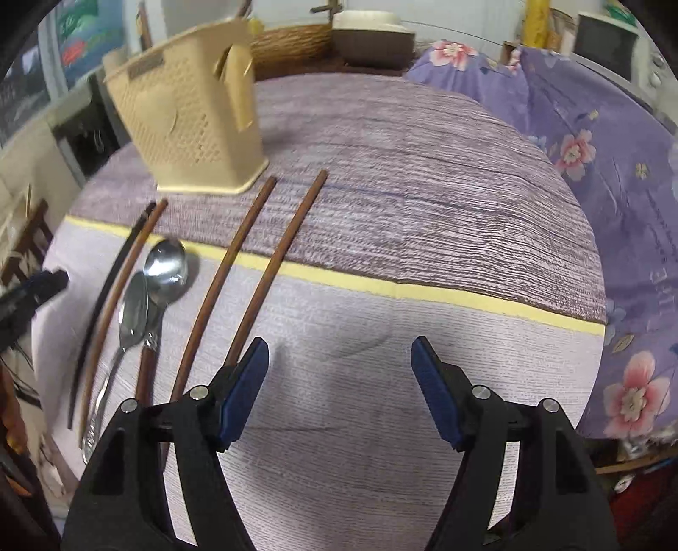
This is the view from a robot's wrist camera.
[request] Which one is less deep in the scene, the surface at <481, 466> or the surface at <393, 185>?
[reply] The surface at <481, 466>.
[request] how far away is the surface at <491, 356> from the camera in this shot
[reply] 12.6 centimeters.
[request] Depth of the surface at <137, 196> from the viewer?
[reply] 23.6 centimeters.
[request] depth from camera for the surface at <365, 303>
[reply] 15.2 centimeters.
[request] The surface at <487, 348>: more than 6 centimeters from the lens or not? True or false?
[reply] True.
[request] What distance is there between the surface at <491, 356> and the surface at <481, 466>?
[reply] 9.8 centimeters.
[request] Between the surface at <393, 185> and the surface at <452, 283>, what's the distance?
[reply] 10.5 centimeters.
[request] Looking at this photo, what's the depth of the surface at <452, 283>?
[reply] 15.5 centimeters.
